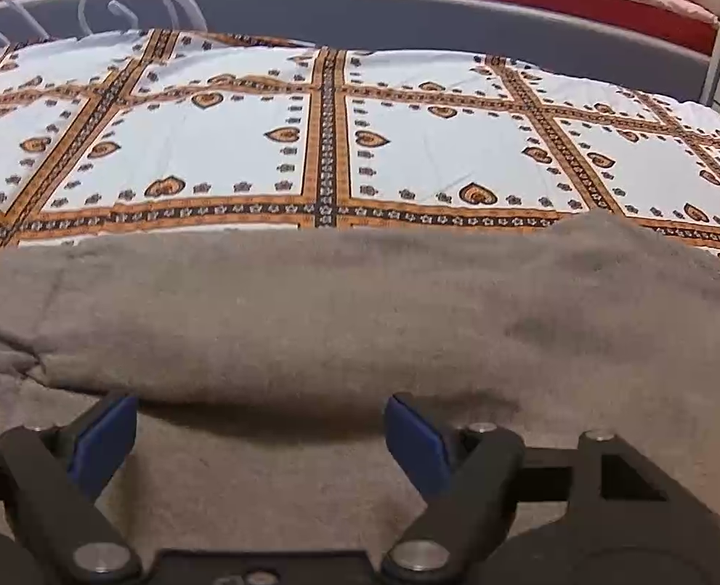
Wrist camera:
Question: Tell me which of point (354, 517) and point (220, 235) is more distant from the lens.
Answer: point (220, 235)

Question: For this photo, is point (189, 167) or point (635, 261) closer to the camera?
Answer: point (635, 261)

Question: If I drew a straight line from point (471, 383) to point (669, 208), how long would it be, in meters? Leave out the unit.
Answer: 0.282

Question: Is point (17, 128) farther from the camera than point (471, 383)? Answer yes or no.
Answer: yes

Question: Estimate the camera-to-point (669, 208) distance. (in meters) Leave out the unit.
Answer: 0.376

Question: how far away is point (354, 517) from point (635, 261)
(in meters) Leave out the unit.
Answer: 0.207

